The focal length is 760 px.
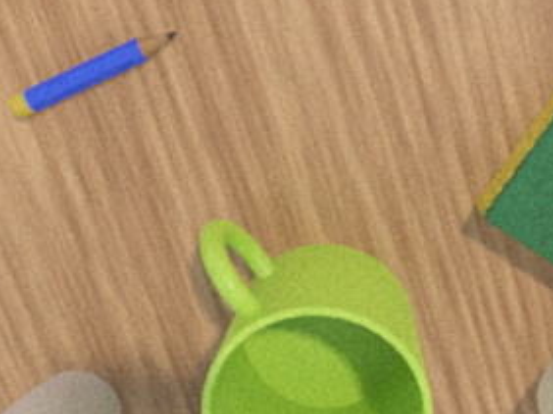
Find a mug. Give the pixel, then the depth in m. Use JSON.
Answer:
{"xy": [312, 369], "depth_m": 0.381}

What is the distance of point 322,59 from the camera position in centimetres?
35.5

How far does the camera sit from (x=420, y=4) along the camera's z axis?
0.346 m

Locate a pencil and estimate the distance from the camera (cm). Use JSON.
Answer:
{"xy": [87, 75], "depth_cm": 35.7}

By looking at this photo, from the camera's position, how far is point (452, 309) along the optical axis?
0.372 metres

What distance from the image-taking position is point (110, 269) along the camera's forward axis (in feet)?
1.266

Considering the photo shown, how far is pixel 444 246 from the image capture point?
1.201 feet

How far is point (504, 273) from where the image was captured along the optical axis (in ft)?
1.199

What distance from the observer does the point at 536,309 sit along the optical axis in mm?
367
